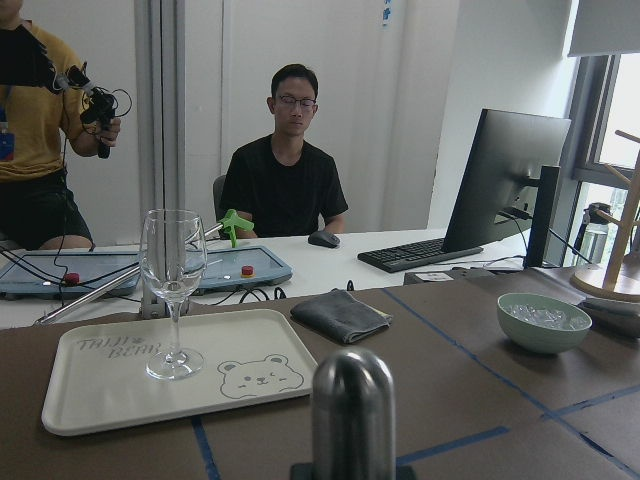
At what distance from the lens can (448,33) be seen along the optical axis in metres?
2.241

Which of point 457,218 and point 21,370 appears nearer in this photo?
point 21,370

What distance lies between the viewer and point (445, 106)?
7.558ft

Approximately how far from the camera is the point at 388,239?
1615mm

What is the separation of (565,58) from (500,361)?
2.517 metres

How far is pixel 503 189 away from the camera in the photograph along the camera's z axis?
1105 millimetres

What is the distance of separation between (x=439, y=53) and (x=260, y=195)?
120.8cm

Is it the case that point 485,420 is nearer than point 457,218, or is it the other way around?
point 485,420

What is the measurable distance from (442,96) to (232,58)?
111.6 centimetres

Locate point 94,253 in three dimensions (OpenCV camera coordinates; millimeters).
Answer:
(-573, 28, 1180)

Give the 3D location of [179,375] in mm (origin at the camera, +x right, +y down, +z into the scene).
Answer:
(-172, 162, 567)

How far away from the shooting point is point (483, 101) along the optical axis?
2.410 metres

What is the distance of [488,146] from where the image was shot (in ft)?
3.230

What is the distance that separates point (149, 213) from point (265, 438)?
11.14 inches

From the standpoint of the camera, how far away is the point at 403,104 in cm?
253.4

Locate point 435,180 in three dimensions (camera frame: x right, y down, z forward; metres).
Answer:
(0.597, -0.323, 2.416)

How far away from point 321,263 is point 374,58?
1782mm

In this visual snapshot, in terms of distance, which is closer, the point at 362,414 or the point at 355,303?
the point at 362,414

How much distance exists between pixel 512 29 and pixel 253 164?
1.554 m

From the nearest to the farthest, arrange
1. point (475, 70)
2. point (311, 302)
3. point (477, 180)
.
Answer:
point (311, 302), point (477, 180), point (475, 70)

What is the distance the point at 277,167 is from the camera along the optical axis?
6.084 feet

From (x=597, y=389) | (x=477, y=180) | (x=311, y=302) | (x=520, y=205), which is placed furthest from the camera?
(x=520, y=205)

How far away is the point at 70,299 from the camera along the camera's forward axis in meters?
0.987
